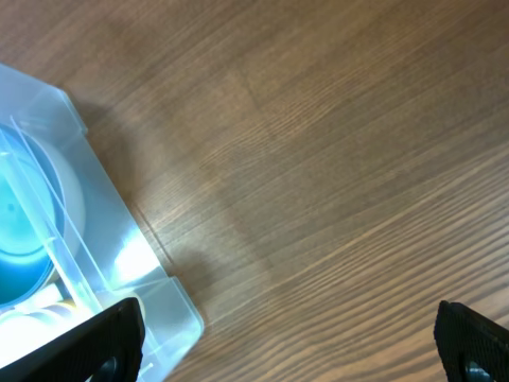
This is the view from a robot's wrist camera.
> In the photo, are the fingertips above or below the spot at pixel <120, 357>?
above
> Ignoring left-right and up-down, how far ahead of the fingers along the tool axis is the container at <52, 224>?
154 millimetres
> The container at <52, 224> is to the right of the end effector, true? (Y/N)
N
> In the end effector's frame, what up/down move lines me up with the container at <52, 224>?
61 millimetres down
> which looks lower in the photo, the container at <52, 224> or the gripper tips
the gripper tips
